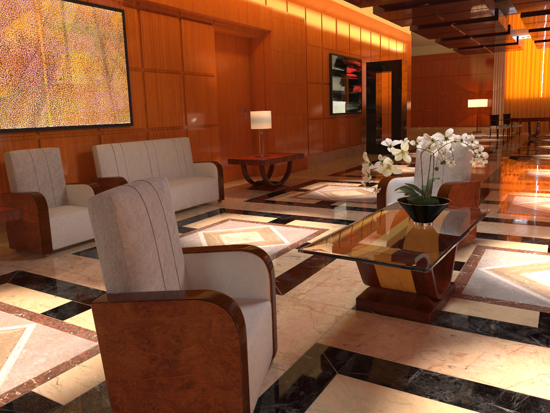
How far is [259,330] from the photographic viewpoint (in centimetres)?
203

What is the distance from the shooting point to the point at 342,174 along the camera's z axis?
9.31 meters

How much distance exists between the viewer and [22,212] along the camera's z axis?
436 cm

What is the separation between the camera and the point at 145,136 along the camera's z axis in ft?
21.3

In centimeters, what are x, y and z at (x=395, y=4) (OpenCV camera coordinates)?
(249, -380, 988)

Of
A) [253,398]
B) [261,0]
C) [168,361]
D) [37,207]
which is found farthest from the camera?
[261,0]

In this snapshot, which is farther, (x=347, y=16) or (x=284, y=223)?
(x=347, y=16)

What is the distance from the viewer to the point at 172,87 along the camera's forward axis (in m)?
6.89

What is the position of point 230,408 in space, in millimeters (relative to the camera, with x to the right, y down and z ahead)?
(-161, 804, 1734)

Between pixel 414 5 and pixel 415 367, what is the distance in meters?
9.13

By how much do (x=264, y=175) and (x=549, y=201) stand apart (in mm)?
3940

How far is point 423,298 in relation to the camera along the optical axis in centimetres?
289

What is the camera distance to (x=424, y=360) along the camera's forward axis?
238cm

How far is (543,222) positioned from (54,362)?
4.76 m

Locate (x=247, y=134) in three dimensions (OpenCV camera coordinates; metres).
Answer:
(-0.53, -1.02, 9.25)

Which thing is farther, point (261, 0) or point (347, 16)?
point (347, 16)

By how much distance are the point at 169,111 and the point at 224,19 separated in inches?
74.5

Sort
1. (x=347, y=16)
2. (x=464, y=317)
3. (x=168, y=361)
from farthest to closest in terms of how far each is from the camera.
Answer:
1. (x=347, y=16)
2. (x=464, y=317)
3. (x=168, y=361)

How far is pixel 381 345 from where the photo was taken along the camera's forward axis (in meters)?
2.54

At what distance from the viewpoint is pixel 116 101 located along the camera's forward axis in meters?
5.98

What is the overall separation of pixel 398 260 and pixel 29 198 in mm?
3403

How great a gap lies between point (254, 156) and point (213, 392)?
6311 mm

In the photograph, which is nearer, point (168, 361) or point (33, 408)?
point (168, 361)
